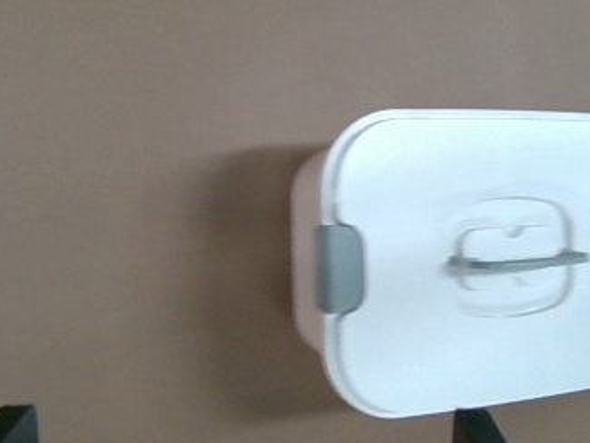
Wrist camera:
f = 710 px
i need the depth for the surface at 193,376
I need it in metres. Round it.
About 0.64 metres
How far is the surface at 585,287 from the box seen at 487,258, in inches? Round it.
About 4 inches
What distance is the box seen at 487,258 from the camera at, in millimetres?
About 568 millimetres
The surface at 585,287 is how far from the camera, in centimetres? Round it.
About 60 centimetres
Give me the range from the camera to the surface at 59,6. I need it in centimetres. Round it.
About 59 centimetres
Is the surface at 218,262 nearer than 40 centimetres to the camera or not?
No
